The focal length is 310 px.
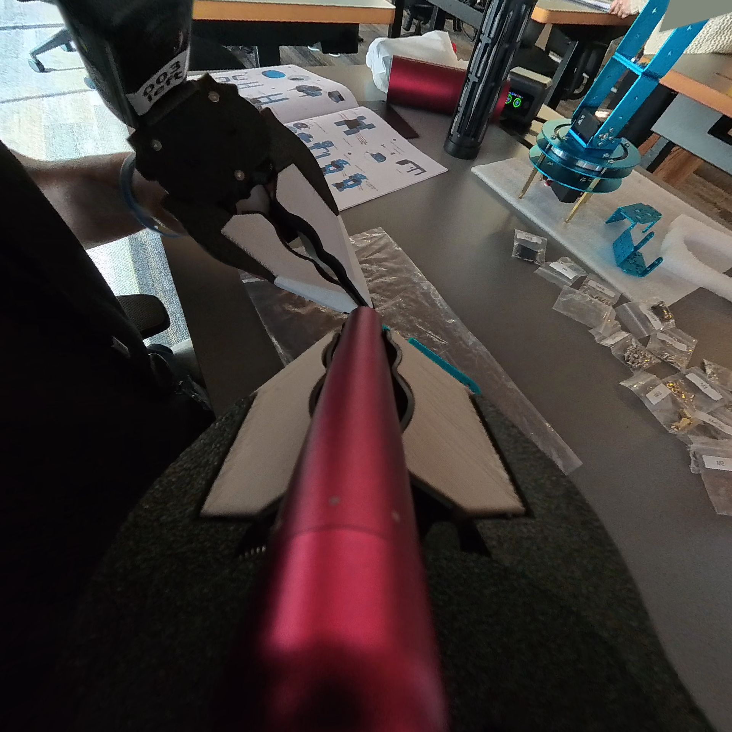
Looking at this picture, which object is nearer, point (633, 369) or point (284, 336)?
point (284, 336)

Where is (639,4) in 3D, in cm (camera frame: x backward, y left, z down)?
(-113.7, -101.2, -134.0)

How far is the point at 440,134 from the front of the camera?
51.0 centimetres

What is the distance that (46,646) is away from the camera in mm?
120

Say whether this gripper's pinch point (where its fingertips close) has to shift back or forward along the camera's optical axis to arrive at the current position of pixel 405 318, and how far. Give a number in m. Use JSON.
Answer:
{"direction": "forward", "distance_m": 0.148}

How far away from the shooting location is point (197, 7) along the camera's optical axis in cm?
71.3

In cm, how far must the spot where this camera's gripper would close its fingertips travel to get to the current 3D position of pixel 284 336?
14.1

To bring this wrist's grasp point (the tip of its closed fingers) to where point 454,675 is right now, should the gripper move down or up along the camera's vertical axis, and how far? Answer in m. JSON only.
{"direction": "down", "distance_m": 0.055}

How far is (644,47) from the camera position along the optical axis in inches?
44.14

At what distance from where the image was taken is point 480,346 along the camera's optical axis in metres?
0.29

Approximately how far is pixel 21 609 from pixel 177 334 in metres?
1.19

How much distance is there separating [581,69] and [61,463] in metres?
2.59

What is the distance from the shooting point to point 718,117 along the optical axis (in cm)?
84.8

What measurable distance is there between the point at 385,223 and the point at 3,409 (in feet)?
1.17

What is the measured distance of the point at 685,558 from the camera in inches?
8.49

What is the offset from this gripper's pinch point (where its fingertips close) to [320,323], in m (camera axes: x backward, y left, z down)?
(-0.133, 0.041, -0.025)

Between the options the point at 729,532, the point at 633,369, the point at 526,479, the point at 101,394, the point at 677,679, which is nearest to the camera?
the point at 677,679

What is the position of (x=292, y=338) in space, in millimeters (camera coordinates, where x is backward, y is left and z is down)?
(-273, 66, -24)

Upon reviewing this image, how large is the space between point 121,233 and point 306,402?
310 mm

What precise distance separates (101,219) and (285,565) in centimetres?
34.6

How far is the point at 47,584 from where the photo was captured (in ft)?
0.41

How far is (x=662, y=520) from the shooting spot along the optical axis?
0.747 feet

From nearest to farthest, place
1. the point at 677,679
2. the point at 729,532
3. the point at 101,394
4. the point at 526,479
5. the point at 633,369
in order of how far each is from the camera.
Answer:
the point at 677,679
the point at 526,479
the point at 101,394
the point at 729,532
the point at 633,369

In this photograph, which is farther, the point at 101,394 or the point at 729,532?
the point at 729,532

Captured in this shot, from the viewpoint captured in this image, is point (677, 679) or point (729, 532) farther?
point (729, 532)

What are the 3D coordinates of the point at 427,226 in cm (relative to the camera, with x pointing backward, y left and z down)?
(-37.9, -7.6, -17.2)

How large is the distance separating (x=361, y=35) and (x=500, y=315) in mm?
3914
